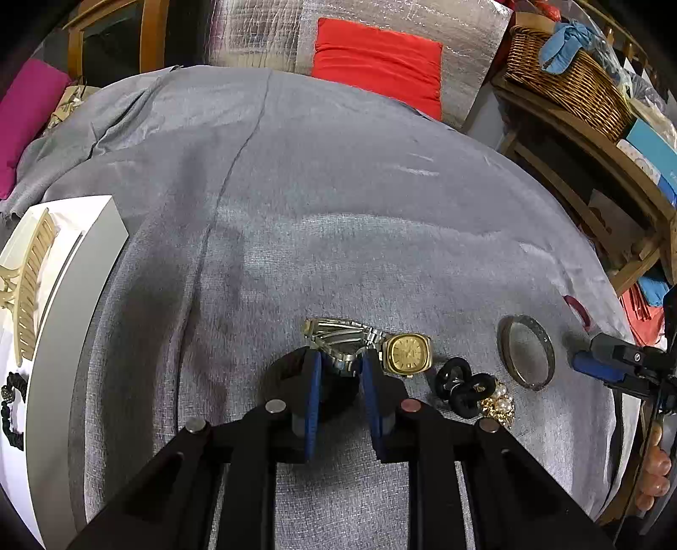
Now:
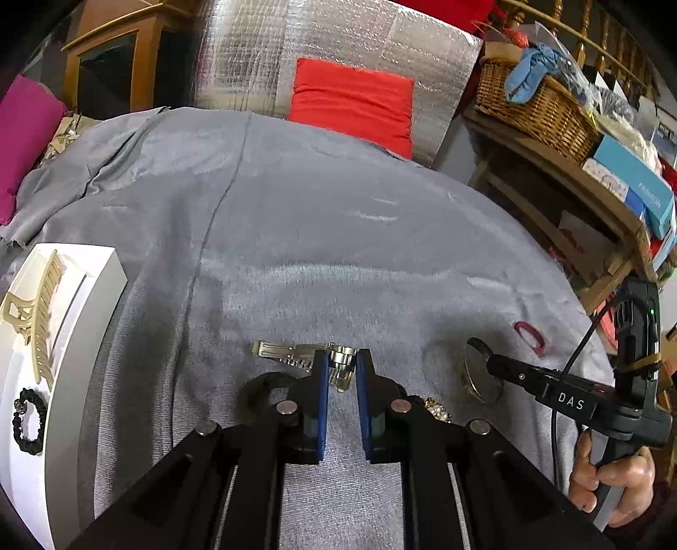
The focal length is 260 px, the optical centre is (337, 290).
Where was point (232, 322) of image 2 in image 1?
[256, 280]
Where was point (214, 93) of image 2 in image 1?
[230, 54]
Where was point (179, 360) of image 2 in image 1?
[187, 329]
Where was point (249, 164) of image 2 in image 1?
[271, 116]
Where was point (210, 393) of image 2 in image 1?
[227, 372]
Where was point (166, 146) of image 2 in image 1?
[179, 102]
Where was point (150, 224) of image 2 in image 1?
[159, 174]
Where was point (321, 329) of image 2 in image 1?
[368, 289]
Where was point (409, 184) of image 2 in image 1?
[444, 143]
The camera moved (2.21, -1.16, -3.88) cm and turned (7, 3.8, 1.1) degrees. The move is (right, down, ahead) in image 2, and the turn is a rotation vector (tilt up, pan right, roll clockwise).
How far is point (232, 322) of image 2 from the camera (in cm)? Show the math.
Match in image 1: (256, 280)
Lens distortion: too large to triangulate
Depth ≈ 19.9 cm
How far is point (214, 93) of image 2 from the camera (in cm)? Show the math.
Match in image 1: (230, 54)
Lens distortion: too large to triangulate
Depth ≈ 65.9 cm
